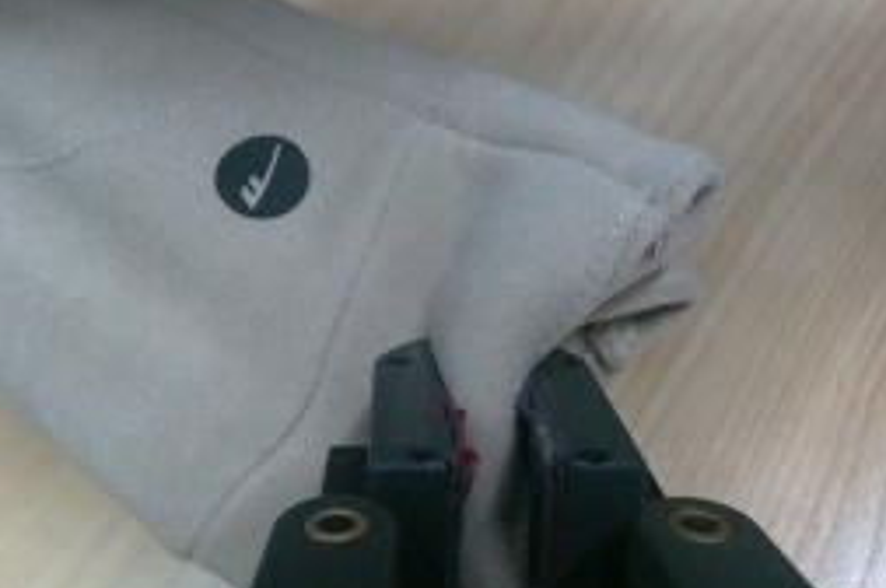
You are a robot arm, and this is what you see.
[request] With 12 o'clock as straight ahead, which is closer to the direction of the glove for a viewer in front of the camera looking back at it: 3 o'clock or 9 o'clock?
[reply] 3 o'clock
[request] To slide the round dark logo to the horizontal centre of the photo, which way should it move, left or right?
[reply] right
